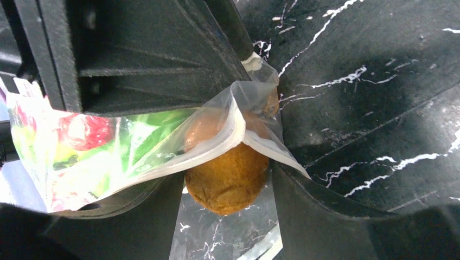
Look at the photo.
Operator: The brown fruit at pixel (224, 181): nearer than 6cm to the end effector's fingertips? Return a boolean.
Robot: true
